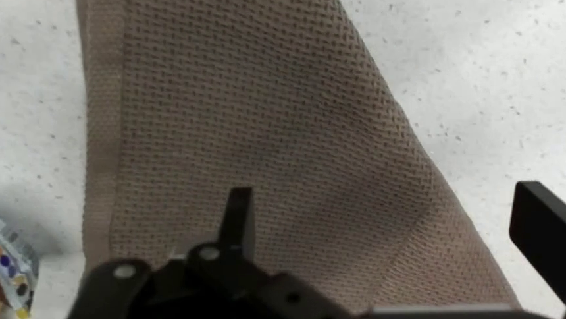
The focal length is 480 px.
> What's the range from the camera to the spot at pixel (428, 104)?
11.1 inches
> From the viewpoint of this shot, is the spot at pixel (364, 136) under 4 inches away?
No
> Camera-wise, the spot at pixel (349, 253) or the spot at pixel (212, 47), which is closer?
The spot at pixel (212, 47)
